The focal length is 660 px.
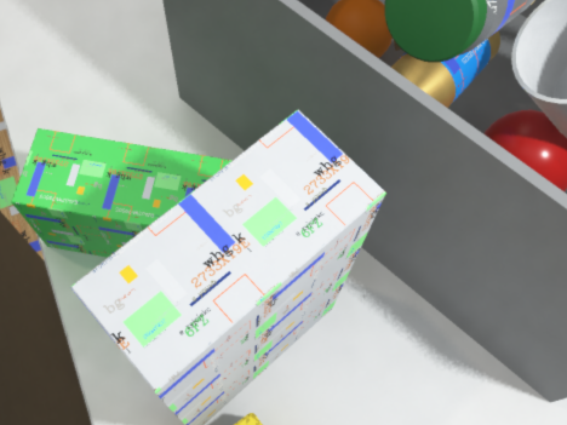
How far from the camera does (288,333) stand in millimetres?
458

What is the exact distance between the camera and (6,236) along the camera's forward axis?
1.137m

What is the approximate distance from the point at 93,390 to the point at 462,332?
29.1cm

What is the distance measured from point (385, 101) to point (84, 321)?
300 millimetres

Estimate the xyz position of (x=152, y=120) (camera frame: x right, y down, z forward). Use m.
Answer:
(-0.119, -0.084, 0.595)

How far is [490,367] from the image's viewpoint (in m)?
0.525

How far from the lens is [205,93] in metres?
0.556

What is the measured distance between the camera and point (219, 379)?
388 millimetres

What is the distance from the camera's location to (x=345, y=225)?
32.0 centimetres

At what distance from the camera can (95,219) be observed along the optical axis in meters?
0.462

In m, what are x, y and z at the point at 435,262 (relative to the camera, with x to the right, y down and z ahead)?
(0.108, 0.035, 0.481)

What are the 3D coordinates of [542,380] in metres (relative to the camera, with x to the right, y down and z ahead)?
(0.190, 0.124, 0.499)

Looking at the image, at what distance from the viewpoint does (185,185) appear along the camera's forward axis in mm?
469

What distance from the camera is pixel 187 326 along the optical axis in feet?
0.974
